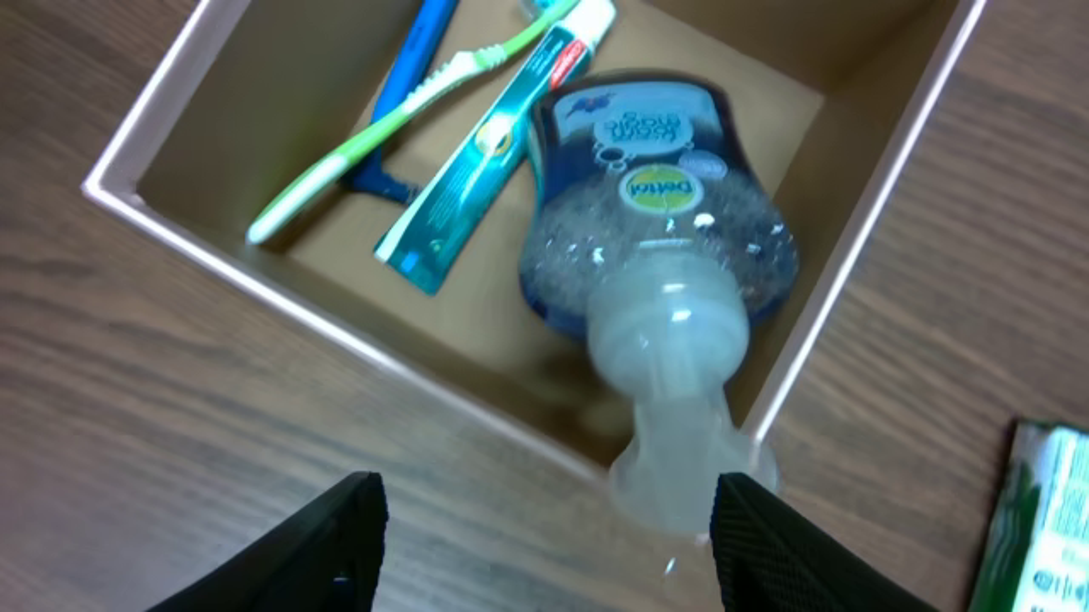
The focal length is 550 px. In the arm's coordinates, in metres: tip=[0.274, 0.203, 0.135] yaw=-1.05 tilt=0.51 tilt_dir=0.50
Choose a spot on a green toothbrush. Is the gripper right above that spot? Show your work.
Green toothbrush: pixel (470, 62)
Going straight down, the gripper lands at: (537, 454)
Offset right in the picture ≈ -0.030 m
Offset up in the picture ≈ 0.150 m
Picture right, in the arm's axes = (cos(yaw), sin(yaw)) = (cos(-1.05), sin(-1.05)) = (0.498, -0.867)
Picture up, in the arm's axes = (-sin(yaw), cos(yaw)) = (0.867, 0.498)
Move = offset right · picture right + offset up · picture up = -0.030 · (0.498, -0.867) + 0.150 · (0.867, 0.498) = (0.115, 0.101) m
New position = tip + move = (0.274, 0.203) + (0.115, 0.101) = (0.389, 0.304) m
Length of the move = √(0.115² + 0.101²) = 0.153 m
Lined up (within 0.02 m)? 0.153 ≥ 0.02, so no
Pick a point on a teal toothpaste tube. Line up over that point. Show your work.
Teal toothpaste tube: pixel (421, 245)
Going straight down, the gripper lands at: (537, 454)
Offset right in the picture ≈ -0.049 m
Offset up in the picture ≈ 0.071 m
Picture right, in the arm's axes = (cos(yaw), sin(yaw)) = (cos(-1.05), sin(-1.05)) = (0.498, -0.867)
Picture up, in the arm's axes = (-sin(yaw), cos(yaw)) = (0.867, 0.498)
Move = offset right · picture right + offset up · picture up = -0.049 · (0.498, -0.867) + 0.071 · (0.867, 0.498) = (0.037, 0.078) m
New position = tip + move = (0.274, 0.203) + (0.037, 0.078) = (0.311, 0.281) m
Length of the move = √(0.037² + 0.078²) = 0.086 m
Lined up before moving (within 0.02 m)? 0.086 ≥ 0.02, so no
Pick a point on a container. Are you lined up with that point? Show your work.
Container: pixel (829, 68)
Going straight down, the gripper lands at: (537, 454)
Offset right in the picture ≈ 0.123 m
Offset up in the picture ≈ 0.145 m
Picture right, in the arm's axes = (cos(yaw), sin(yaw)) = (cos(-1.05), sin(-1.05)) = (0.498, -0.867)
Picture up, in the arm's axes = (-sin(yaw), cos(yaw)) = (0.867, 0.498)
Move = offset right · picture right + offset up · picture up = 0.123 · (0.498, -0.867) + 0.145 · (0.867, 0.498) = (0.187, -0.034) m
New position = tip + move = (0.274, 0.203) + (0.187, -0.034) = (0.461, 0.169) m
Length of the move = √(0.187² + (-0.034)²) = 0.190 m
Lined up (within 0.02 m)? 0.190 ≥ 0.02, so no
